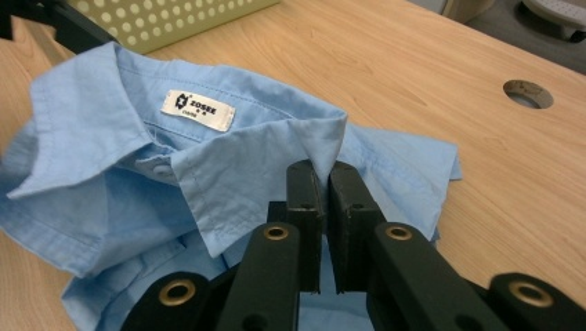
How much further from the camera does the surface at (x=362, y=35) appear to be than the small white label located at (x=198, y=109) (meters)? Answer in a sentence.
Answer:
In this image, the surface at (x=362, y=35) is behind the small white label located at (x=198, y=109) by roughly 0.255 meters.
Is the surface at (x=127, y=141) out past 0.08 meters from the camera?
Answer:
Yes
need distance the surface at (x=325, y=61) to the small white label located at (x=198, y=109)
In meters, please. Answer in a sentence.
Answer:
distance from the surface at (x=325, y=61) to the small white label located at (x=198, y=109) is roughly 0.252 meters
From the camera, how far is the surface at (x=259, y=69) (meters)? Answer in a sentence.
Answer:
Measured from the camera, the surface at (x=259, y=69) is 0.343 meters away.
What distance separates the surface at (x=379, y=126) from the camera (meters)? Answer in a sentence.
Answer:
In camera coordinates, the surface at (x=379, y=126) has a depth of 0.291 meters.
